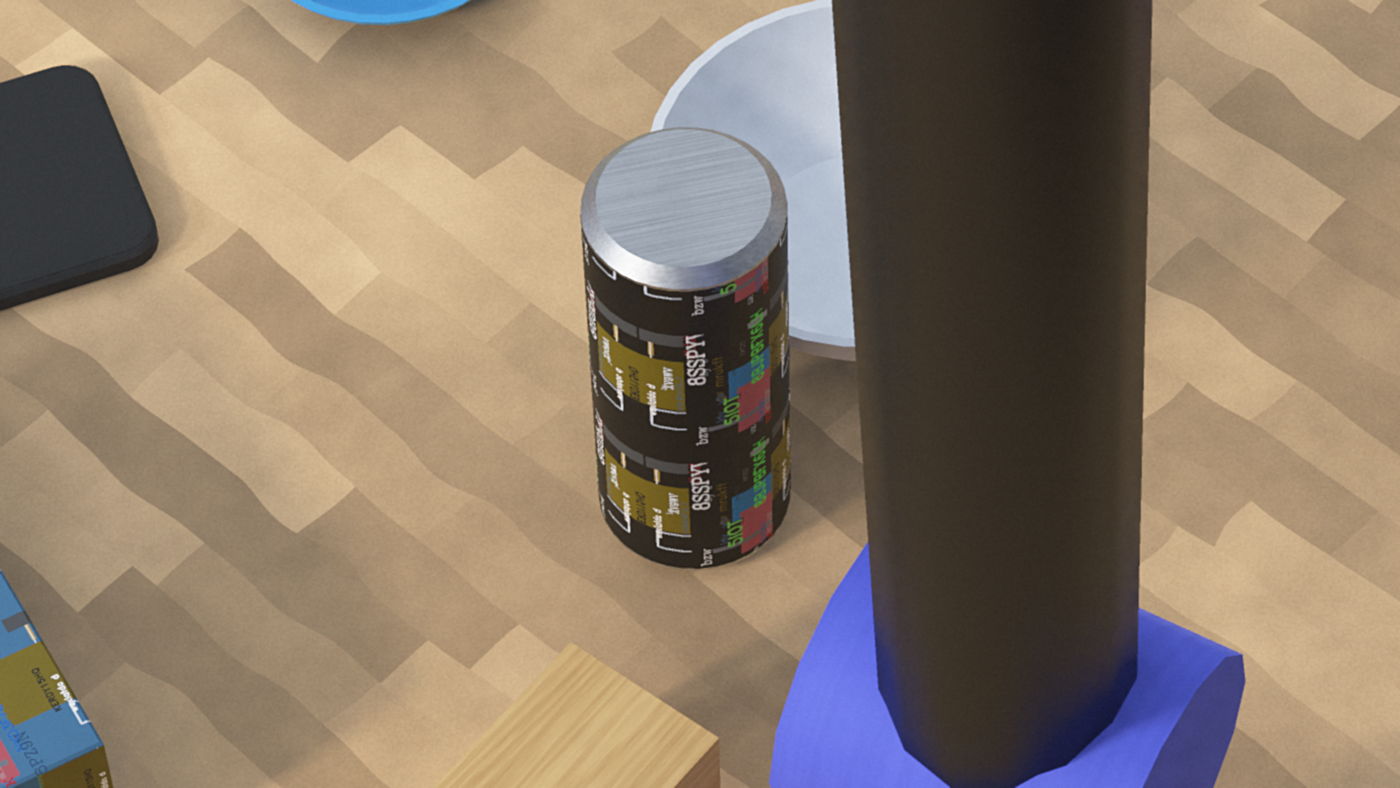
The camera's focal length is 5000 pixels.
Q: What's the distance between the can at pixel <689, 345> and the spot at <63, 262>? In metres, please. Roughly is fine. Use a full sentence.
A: Between the can at pixel <689, 345> and the spot at <63, 262>, the distance is 0.2 meters.
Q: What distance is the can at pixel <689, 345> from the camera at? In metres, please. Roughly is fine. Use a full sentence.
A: The range from the camera to the can at pixel <689, 345> is 1.3 meters.
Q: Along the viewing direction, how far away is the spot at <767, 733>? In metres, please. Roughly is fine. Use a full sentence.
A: The spot at <767, 733> has a depth from the camera of 1.3 meters.
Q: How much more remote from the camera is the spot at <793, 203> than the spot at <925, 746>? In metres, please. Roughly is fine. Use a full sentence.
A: Depth-wise, the spot at <793, 203> exceeds the spot at <925, 746> by 0.3 meters.
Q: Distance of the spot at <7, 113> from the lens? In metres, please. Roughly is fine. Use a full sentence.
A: Along the camera's viewing axis, the spot at <7, 113> is 1.5 meters out.
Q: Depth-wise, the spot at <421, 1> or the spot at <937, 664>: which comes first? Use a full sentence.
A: Comparing how far the spot at <421, 1> and the spot at <937, 664> are from the camera, the nearer is the spot at <937, 664>.
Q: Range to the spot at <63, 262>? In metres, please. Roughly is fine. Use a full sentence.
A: Relative to the camera, the spot at <63, 262> sits at a depth of 1.4 meters.
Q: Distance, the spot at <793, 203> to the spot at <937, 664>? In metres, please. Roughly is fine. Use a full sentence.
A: The 3D distance between the spot at <793, 203> and the spot at <937, 664> comes to 0.4 meters.
